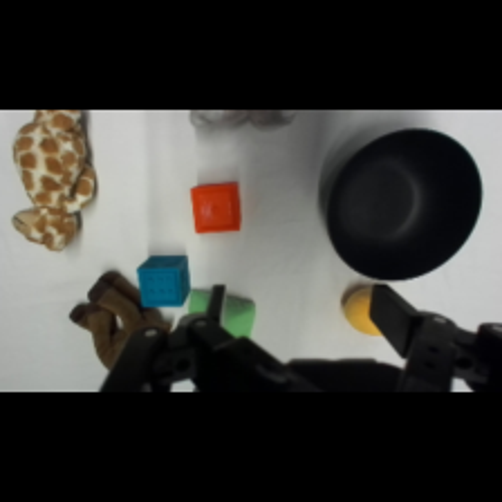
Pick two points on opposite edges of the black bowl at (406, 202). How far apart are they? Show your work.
Real span ≈ 17.4 cm
Edge pixels: (404, 131), (404, 279)
Apparent span = 279 − 131 = 148 px
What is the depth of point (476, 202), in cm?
30.8
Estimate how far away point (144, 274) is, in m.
0.35
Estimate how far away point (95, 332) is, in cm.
39.3
